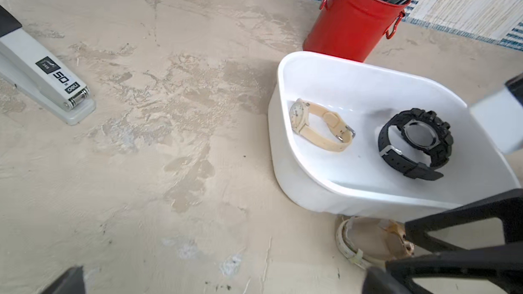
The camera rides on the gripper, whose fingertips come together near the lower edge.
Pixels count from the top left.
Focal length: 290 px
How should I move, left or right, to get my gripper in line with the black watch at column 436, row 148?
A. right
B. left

A

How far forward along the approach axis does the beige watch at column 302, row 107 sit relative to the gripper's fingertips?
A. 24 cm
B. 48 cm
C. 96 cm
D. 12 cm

A

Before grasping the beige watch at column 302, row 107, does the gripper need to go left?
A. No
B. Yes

A

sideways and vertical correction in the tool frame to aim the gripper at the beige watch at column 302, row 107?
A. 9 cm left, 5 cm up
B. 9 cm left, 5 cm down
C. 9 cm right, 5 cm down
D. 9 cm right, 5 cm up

C

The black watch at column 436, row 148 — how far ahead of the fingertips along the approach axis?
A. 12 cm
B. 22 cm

B

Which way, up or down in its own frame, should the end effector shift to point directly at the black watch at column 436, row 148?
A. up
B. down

B

